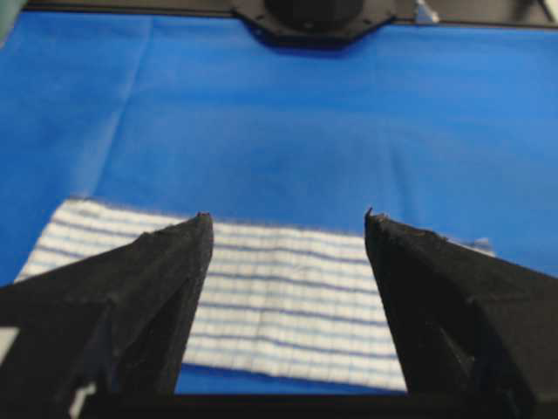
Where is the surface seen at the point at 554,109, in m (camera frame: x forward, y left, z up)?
(0.578, -0.298, 0.101)

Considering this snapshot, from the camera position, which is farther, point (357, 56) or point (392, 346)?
point (357, 56)

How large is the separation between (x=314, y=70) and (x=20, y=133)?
315mm

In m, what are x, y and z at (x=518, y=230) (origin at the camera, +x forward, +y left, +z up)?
(0.466, -0.210, -0.020)

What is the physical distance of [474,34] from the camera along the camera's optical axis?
0.676 m

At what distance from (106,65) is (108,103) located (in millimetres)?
71

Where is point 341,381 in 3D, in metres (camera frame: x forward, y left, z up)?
(0.374, -0.049, -0.119)

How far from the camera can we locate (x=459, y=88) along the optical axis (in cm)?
60.0

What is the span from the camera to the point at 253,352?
388 millimetres

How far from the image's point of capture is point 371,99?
58.5 cm

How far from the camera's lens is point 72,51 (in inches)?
25.25

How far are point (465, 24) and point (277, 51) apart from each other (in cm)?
24.6

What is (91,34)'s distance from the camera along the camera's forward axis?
2.182 ft

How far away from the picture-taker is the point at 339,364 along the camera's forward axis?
15.04 inches

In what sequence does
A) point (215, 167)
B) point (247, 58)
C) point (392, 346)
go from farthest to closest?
point (247, 58), point (215, 167), point (392, 346)

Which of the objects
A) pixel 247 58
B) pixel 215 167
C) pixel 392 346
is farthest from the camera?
pixel 247 58

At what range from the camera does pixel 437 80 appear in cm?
60.9

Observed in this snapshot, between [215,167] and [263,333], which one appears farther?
[215,167]

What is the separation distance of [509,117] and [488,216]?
14.8 centimetres

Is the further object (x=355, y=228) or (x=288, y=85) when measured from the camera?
(x=288, y=85)

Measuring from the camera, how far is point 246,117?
1.846ft

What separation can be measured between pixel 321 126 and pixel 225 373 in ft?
0.898

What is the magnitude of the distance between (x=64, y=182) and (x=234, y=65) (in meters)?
0.236
